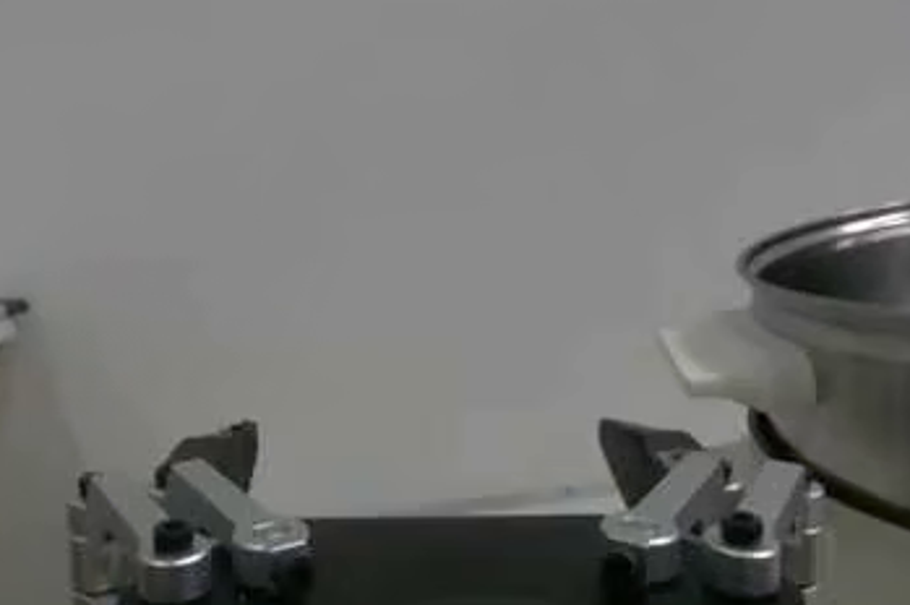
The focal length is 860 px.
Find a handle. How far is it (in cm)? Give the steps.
Location: (733, 361)
Endpoints: (668, 359), (807, 359)
Size in pixels = 807 - 668 = 139 px
True size: about 5.1 cm
Distance = focal length * true size / size in pixels = 860 * 5.1 / 139 = 31.6 cm
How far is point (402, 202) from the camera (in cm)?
66.9
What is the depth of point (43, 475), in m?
0.723
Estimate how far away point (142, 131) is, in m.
0.680
